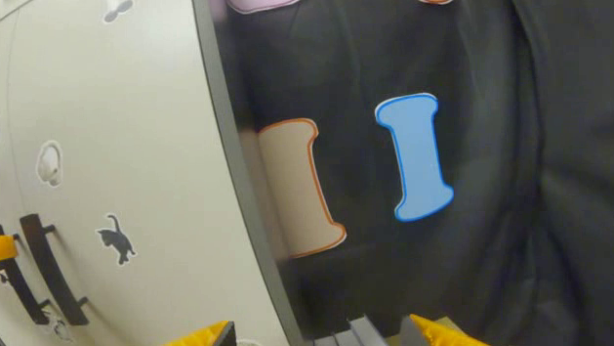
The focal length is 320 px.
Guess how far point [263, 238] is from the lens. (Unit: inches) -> Approximately 11.2 in.
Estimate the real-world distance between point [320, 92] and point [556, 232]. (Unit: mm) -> I get 742 mm.
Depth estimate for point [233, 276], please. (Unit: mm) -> It's about 283 mm away.
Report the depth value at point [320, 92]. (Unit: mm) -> 607 mm, roughly.
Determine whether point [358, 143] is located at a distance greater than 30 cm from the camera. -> Yes.
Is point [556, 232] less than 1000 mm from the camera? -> Yes.
